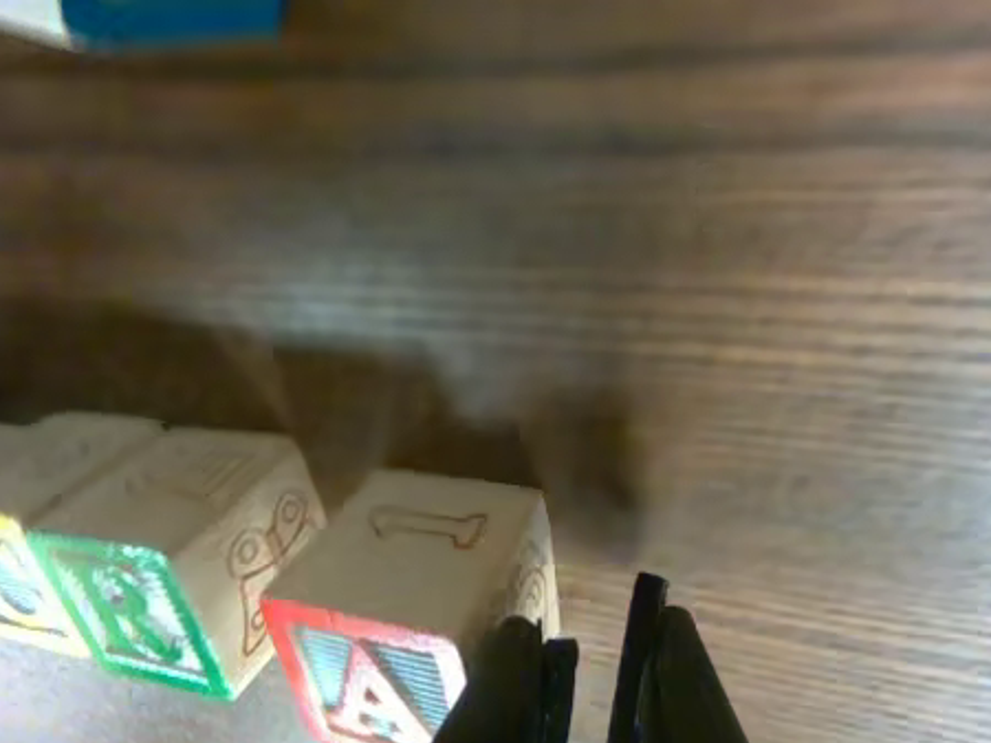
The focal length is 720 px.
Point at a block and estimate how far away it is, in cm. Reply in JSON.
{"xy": [430, 563], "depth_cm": 9.6}
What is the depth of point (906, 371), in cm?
8.2
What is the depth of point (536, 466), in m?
0.107
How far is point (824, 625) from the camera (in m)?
0.103
